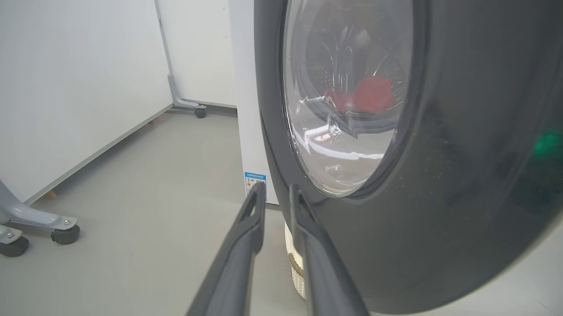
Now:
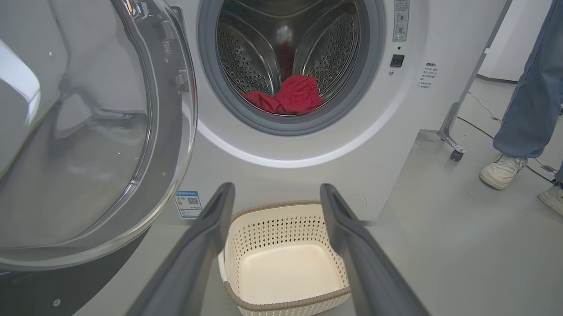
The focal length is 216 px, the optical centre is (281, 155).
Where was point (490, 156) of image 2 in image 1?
out of view
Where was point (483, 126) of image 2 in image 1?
out of view
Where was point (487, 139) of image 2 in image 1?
out of view
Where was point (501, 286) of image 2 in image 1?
out of view
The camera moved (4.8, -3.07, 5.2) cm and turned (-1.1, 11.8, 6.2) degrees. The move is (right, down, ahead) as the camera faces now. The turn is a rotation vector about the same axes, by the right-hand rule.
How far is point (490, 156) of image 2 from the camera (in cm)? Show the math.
Same point in image 1: out of view, so can't triangulate
Depth by eye: about 103.8 cm
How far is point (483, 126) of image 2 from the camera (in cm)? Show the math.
Same point in image 1: out of view, so can't triangulate
Depth by eye: about 135.0 cm
